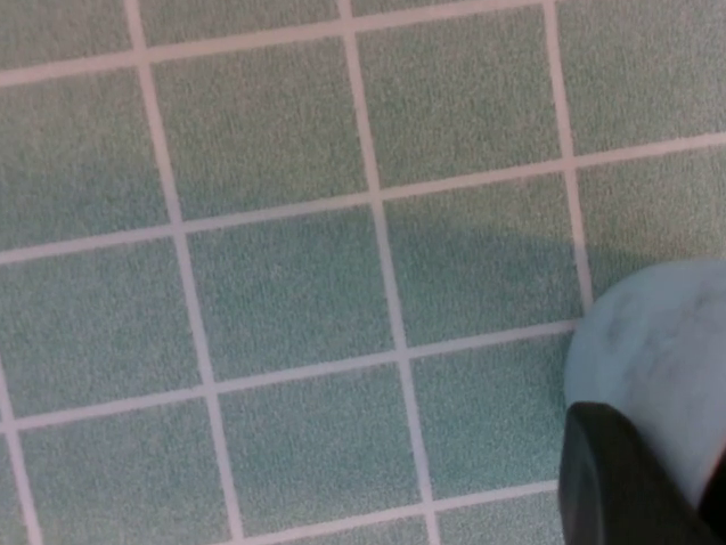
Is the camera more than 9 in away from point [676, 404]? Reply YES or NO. NO
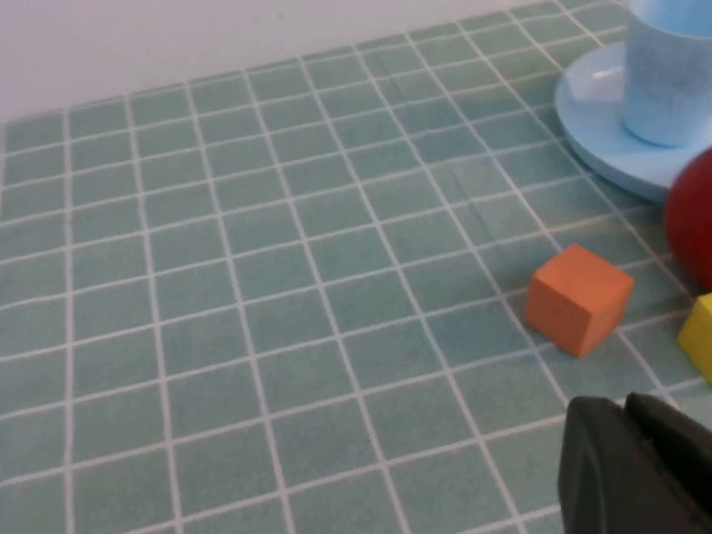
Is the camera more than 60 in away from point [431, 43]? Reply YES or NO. NO
